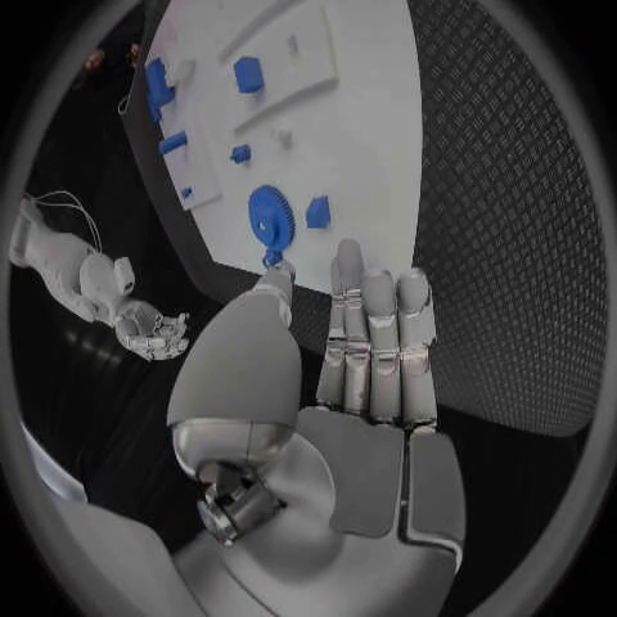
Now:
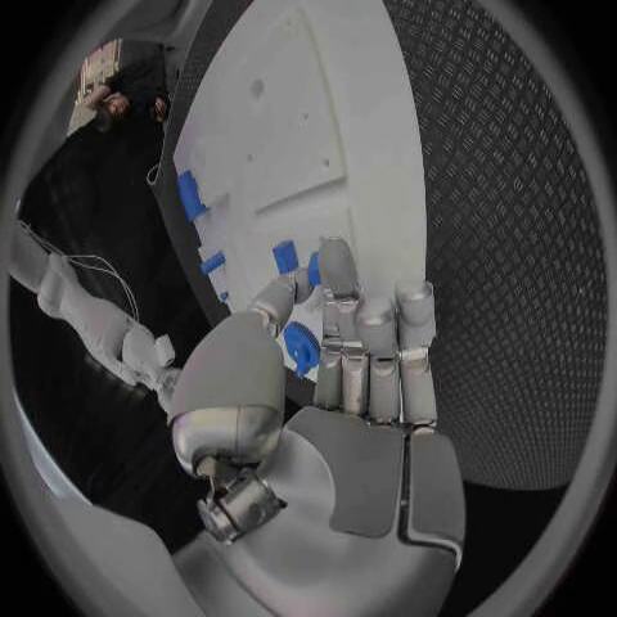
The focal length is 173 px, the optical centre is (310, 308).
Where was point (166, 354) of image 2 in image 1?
[125, 278]
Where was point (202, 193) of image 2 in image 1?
[169, 75]
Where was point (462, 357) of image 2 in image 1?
[477, 188]
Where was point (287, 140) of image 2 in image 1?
out of view
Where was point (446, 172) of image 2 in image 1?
moved
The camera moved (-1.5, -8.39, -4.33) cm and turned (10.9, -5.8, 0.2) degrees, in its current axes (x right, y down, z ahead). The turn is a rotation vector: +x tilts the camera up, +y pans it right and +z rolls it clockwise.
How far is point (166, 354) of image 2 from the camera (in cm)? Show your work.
In image 1: (125, 278)
Lens distortion: too large to triangulate
Estimated depth ≈ 29.9 cm
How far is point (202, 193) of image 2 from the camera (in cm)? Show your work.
In image 1: (169, 75)
Lens distortion: too large to triangulate
Estimated depth ≈ 19.8 cm
